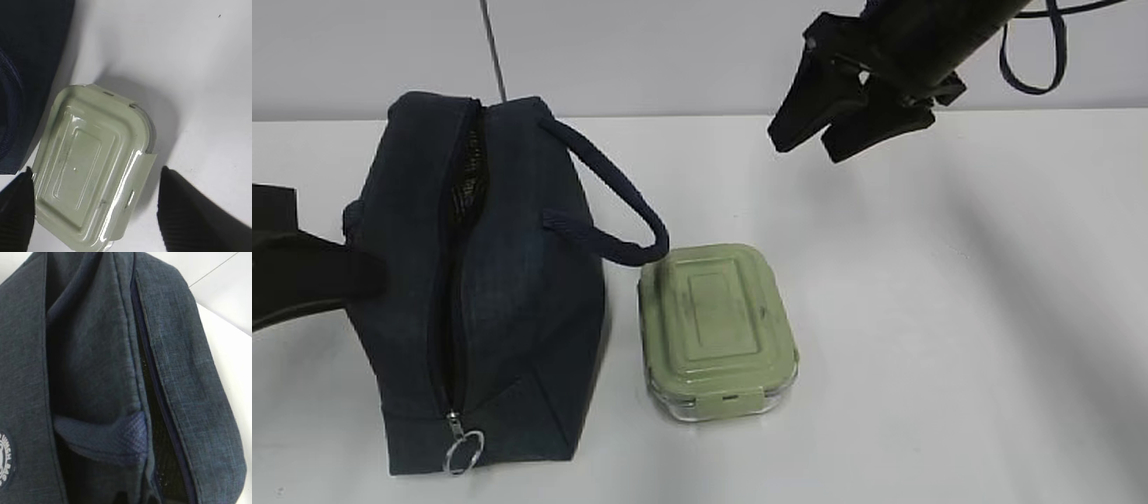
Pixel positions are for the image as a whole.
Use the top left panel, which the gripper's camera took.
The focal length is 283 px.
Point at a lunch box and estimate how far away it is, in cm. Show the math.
Pixel: (80, 156)
Opposite edges: (58, 238), (120, 95)
Size in the image = √((120 − 58)² + (238 − 95)²) = 156 px
Real size ≈ 14.7 cm
Depth = focal length × real size ÷ size in the image = 283 × 14.7 ÷ 156 = 26.7 cm
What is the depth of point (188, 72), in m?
0.264
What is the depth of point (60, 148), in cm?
26.5
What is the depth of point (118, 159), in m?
0.234
